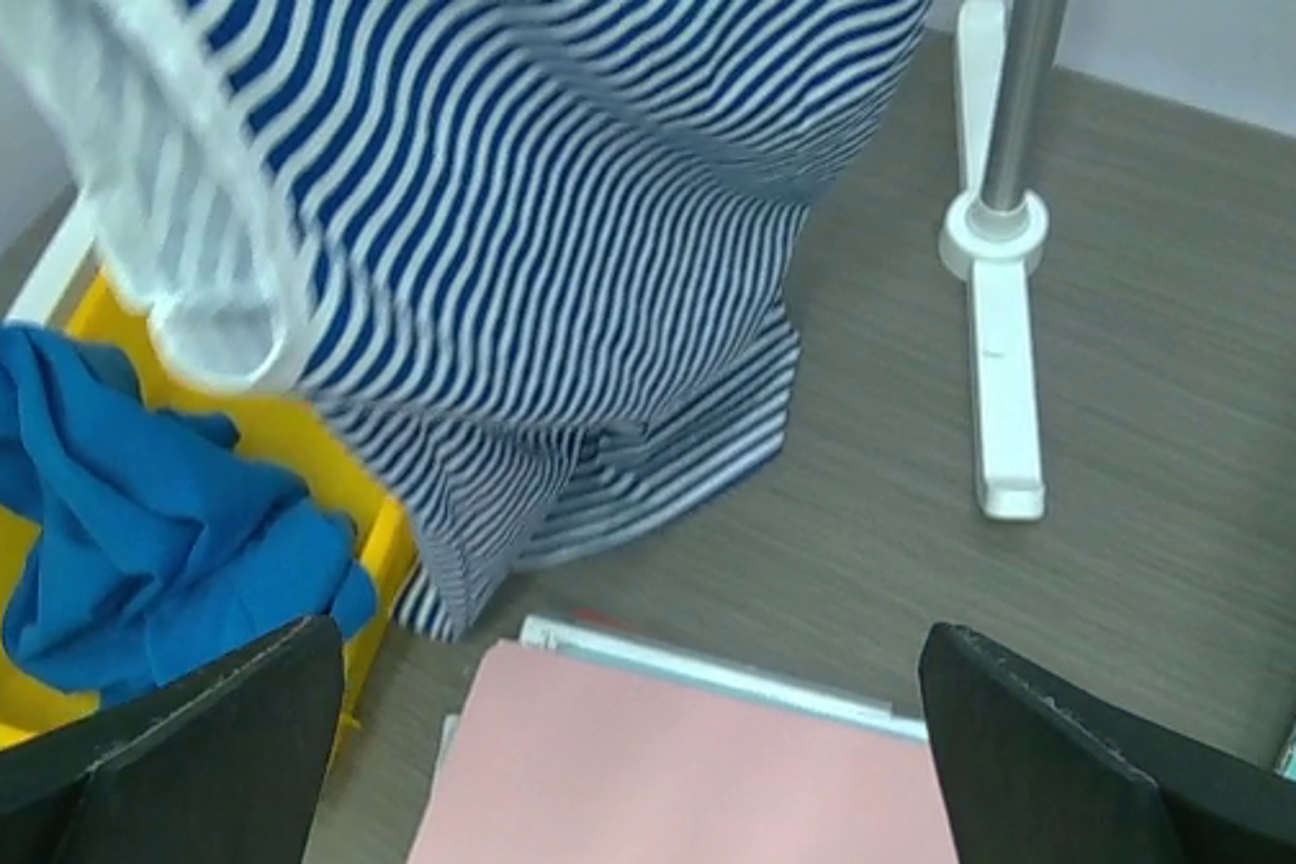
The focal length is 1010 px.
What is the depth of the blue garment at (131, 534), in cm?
52.6
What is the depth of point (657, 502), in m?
0.55
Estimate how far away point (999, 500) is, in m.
0.51
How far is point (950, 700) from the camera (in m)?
0.14
